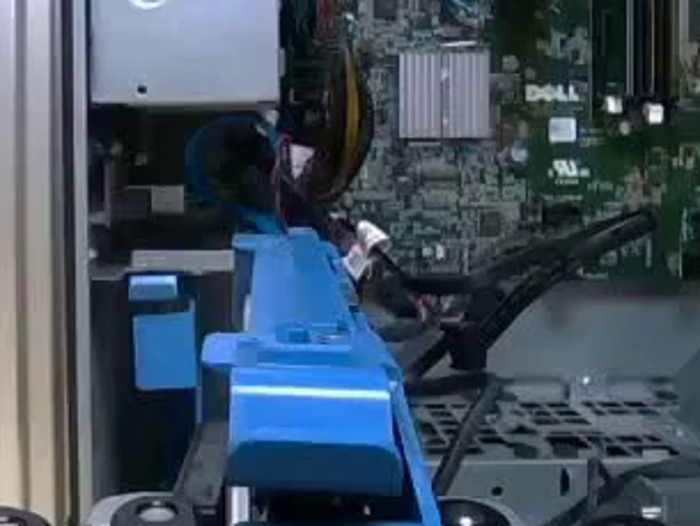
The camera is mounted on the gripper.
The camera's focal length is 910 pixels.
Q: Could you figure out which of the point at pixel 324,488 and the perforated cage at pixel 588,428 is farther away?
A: perforated cage
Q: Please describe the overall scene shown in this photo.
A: The photo shows the inside of an opened computer case, with a green circuit board and a metal heatsink in the upper right. Bright blue plastic parts stand near the lower centre, and bundles of cables run across the middle. Grey metal panels are visible at the top left and lower right.
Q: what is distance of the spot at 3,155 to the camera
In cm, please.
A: 44.5
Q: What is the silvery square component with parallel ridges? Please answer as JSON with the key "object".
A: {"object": "heatsink"}
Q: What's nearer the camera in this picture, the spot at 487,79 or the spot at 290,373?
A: spot at 290,373
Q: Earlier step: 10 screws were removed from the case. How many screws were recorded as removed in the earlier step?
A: 10 screws
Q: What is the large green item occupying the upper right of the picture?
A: A computer circuit board
